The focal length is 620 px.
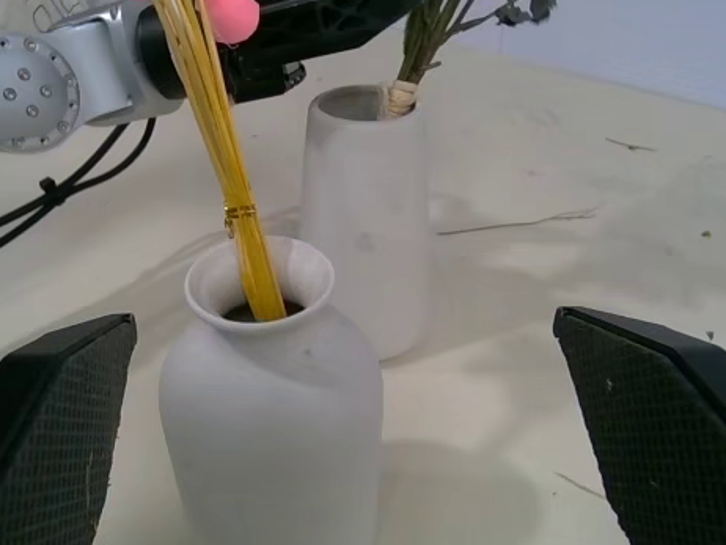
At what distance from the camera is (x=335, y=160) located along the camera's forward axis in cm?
28.9

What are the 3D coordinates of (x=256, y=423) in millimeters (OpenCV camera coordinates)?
(-32, 45, 183)

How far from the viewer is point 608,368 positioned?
9.0 cm

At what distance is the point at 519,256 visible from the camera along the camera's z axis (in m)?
0.436

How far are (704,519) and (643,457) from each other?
11mm

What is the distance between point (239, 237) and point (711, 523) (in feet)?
0.506

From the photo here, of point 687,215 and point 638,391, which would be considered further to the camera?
point 687,215

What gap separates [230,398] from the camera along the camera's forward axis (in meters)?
0.183

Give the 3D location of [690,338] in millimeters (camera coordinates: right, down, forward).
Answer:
(42, 9, 85)

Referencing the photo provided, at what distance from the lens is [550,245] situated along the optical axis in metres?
0.447

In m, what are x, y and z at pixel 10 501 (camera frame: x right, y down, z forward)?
(-0.034, 0.022, 0.057)

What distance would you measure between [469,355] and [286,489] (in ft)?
0.607

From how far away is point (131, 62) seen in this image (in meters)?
0.273

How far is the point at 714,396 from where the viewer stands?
72mm

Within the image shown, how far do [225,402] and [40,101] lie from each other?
0.560 ft

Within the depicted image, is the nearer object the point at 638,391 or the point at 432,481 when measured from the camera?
the point at 638,391

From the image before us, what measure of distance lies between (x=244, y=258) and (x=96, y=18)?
0.519 feet

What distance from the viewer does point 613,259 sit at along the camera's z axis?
1.433ft

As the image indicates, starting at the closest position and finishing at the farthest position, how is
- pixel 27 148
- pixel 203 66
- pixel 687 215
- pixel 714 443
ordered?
1. pixel 714 443
2. pixel 203 66
3. pixel 27 148
4. pixel 687 215

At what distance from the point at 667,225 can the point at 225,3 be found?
1.243 feet

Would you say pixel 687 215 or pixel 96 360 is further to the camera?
pixel 687 215

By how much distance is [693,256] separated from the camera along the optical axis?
443 mm

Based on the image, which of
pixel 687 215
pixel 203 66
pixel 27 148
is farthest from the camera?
pixel 687 215
